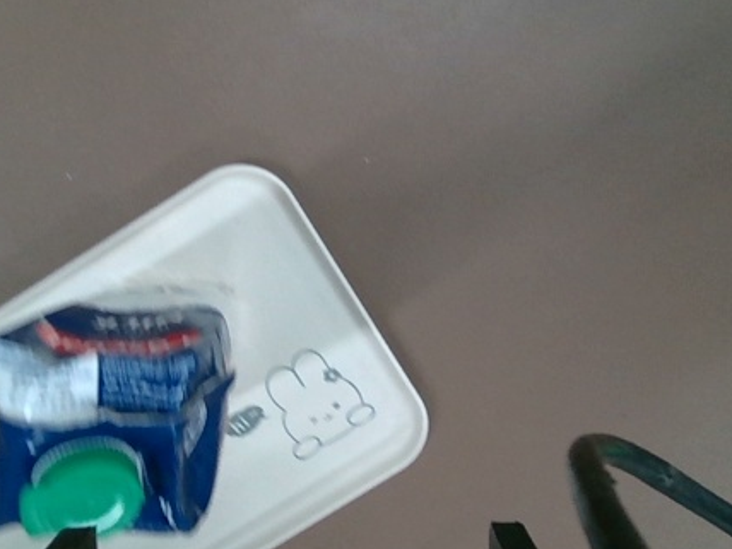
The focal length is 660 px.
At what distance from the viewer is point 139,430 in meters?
0.248

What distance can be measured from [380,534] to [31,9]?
1.257 feet

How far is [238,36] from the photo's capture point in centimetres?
37.5

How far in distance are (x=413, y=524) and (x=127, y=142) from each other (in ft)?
0.994

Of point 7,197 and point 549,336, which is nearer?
point 7,197

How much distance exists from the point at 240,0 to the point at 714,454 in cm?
42.5

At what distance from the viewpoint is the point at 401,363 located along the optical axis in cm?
42.0

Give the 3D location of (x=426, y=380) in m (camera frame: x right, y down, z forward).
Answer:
(0.039, 0.068, 0.424)

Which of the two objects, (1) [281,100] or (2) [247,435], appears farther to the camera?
(2) [247,435]

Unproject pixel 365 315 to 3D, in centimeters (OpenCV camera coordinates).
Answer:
(-0.1, 2.5, 40.7)

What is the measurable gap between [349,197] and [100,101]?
15.3 centimetres

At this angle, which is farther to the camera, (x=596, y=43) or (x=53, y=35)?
(x=596, y=43)

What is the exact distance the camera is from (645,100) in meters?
0.409

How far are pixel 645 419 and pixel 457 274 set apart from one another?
167 millimetres

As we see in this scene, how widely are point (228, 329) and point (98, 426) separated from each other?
0.513 feet

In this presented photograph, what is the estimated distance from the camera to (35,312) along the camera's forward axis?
15.05 inches

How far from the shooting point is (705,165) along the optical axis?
1.382 ft

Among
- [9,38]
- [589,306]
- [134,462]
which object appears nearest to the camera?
[134,462]

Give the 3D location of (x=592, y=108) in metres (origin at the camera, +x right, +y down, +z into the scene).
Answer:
(0.136, -0.100, 0.406)

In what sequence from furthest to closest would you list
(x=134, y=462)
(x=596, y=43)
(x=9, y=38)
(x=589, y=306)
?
(x=589, y=306) > (x=596, y=43) > (x=9, y=38) > (x=134, y=462)

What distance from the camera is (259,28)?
37.5cm

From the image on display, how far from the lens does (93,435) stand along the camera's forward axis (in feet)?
0.806

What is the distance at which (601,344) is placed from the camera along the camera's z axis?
434 millimetres
